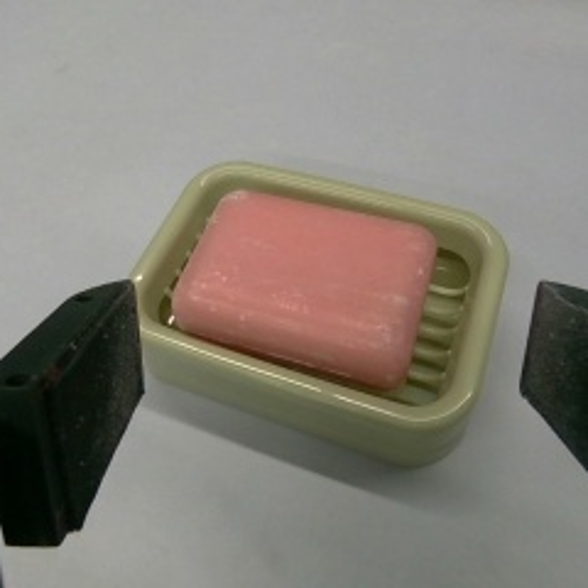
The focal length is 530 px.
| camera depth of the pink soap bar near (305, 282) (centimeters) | 16.3 |
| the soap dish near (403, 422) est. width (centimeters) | 12.0 |
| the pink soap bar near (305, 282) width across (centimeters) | 7.4 |
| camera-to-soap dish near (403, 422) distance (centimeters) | 15.2 |
